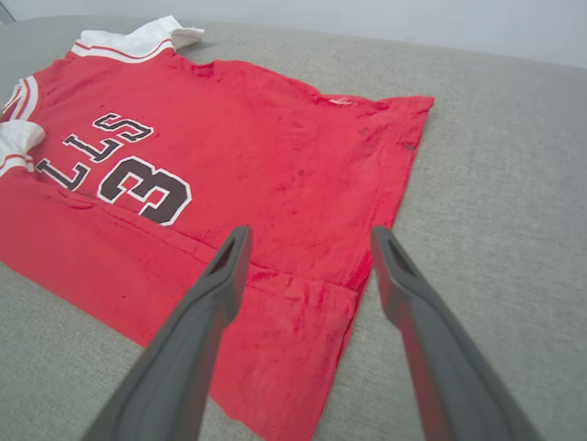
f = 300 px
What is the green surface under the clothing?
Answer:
It's not green; it's a plain grey surface.
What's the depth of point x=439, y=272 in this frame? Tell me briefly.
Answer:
Roughly 182 millimetres from the viewpoint.
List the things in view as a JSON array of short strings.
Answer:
["red jersey", "grey surface", "two gripper fingers"]
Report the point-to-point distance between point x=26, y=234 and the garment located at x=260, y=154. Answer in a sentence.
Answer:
That's roughly 196 millimetres.
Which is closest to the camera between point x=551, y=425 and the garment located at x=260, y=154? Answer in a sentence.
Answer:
Point x=551, y=425 is nearer the lens.
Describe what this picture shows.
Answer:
A red sports jersey with white trim and black lettering lies partly folded on a grey surface, with two dark gripper fingers in front of it.
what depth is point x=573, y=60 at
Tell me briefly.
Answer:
Around 427 millimetres.
